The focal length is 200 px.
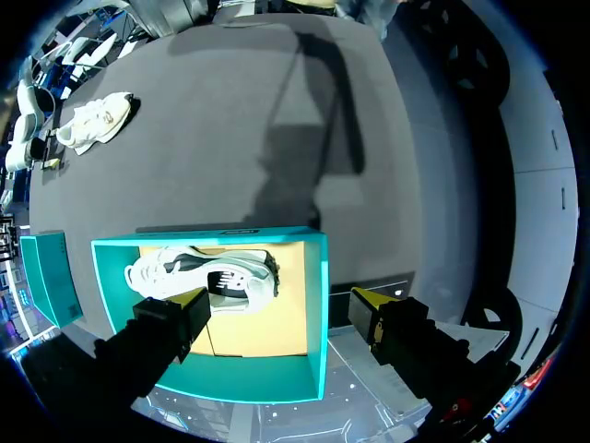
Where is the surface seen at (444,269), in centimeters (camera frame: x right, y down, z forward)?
(42.1, 13.2, 38.9)

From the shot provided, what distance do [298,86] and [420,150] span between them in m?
0.321

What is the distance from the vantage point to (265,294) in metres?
0.249

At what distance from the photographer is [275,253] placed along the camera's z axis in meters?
0.353

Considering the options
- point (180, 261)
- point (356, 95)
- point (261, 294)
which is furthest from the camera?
point (356, 95)

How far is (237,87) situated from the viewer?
13.17 inches

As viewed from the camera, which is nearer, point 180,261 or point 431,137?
point 180,261

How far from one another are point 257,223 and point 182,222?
0.152 metres

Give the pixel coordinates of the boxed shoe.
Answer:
(207,277)

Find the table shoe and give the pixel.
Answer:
[92, 120]

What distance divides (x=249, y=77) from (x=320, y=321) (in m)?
0.473

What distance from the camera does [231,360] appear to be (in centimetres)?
33.7

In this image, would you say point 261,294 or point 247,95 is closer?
point 261,294

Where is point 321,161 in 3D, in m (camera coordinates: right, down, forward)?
(0.062, -0.111, 0.354)

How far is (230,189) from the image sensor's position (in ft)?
1.131

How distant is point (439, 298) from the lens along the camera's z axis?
392 mm

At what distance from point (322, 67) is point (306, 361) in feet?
2.146

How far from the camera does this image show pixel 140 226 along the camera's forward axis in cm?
33.4

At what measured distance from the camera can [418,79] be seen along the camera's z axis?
0.362 m
